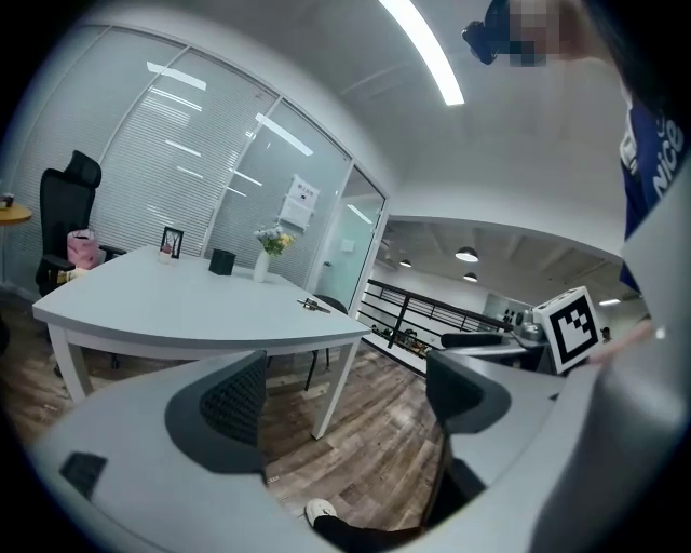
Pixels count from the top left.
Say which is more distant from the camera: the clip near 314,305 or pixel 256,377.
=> clip near 314,305
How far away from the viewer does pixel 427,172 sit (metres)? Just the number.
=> 2.42
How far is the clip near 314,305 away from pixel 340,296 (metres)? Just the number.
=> 1.75
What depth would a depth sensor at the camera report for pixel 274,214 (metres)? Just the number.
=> 1.39
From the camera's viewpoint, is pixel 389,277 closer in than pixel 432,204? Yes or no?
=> No.
